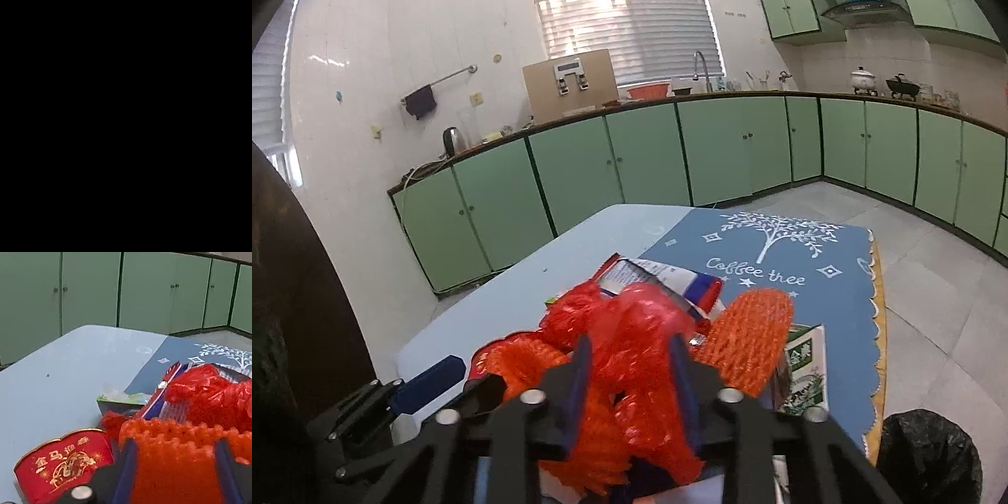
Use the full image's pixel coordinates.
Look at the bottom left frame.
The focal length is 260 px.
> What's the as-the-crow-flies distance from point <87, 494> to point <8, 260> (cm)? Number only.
152.2
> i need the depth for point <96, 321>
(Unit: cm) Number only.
174.4
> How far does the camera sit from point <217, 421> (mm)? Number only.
176
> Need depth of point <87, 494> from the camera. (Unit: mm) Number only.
79
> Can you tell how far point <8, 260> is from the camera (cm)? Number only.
124.7
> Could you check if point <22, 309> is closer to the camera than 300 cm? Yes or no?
yes
